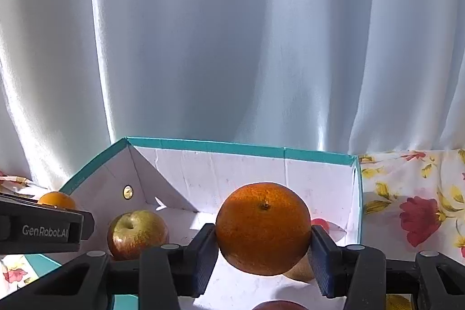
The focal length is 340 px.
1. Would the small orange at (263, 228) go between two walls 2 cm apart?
No
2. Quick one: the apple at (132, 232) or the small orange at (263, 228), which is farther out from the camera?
The apple is more distant.
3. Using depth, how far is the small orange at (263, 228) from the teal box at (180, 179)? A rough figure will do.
About 31 cm apart.
